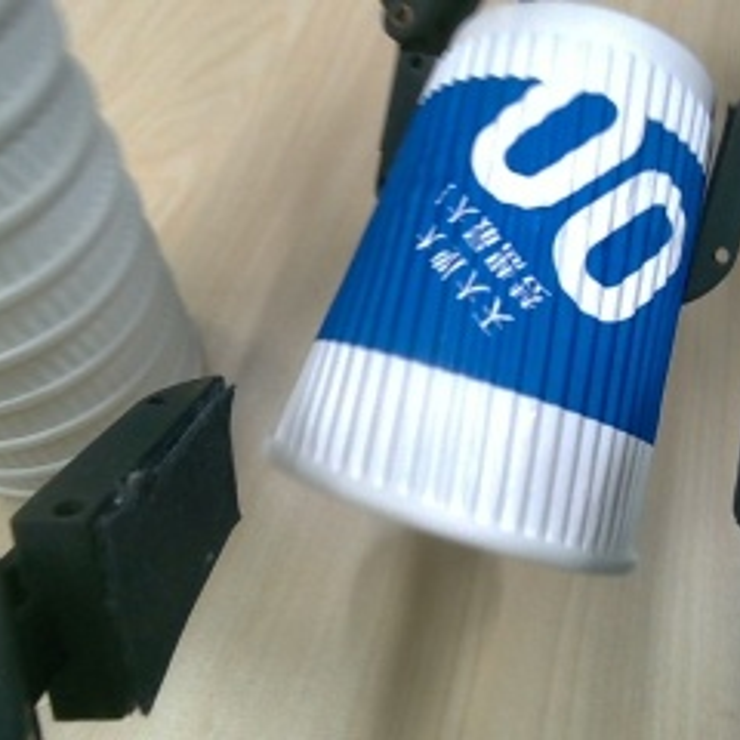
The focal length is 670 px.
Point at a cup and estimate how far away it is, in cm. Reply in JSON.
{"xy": [470, 417], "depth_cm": 10.0}
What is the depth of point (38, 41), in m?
0.116
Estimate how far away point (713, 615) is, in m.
0.175
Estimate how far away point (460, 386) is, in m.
0.101
